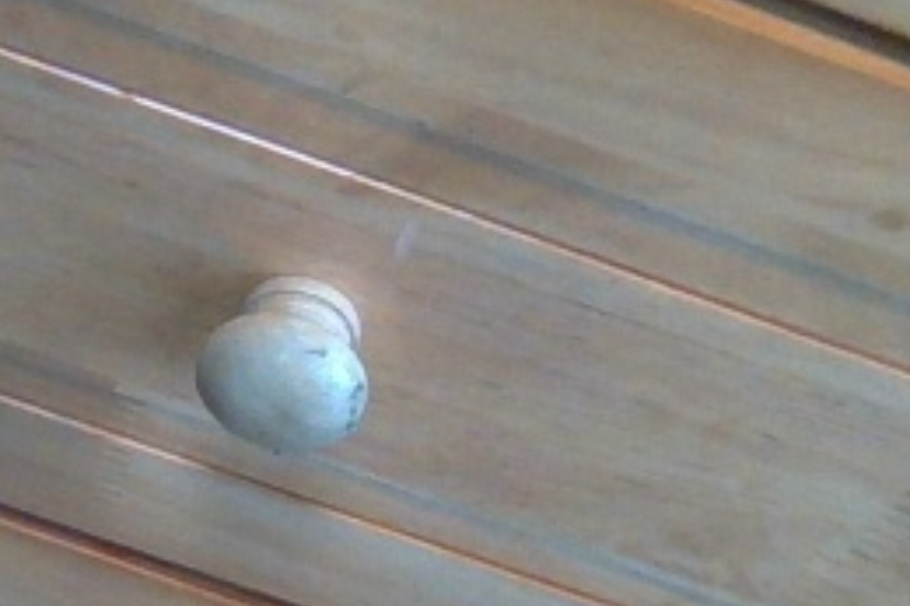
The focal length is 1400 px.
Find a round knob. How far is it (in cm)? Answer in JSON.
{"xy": [281, 376], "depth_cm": 19.5}
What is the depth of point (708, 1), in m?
0.16
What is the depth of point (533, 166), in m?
0.18
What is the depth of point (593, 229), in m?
0.19
